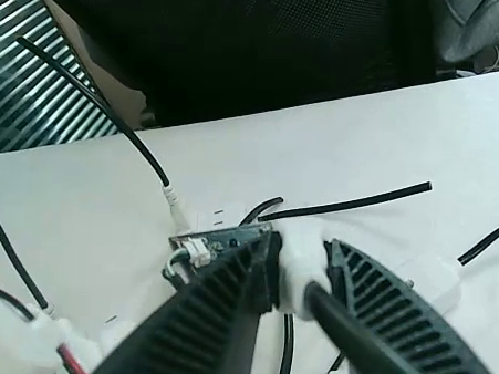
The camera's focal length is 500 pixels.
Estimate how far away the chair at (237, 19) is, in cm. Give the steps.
Physical span ~ 39.7 cm
Opposite edges: (74, 19), (430, 19)
Span in pixels = 430 - 74 = 356 px
Depth = focal length * physical span / span in pixels = 500 * 39.7 / 356 = 55.8 cm
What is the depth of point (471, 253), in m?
0.296
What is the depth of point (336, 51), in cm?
57.6
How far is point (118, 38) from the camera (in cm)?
56.9
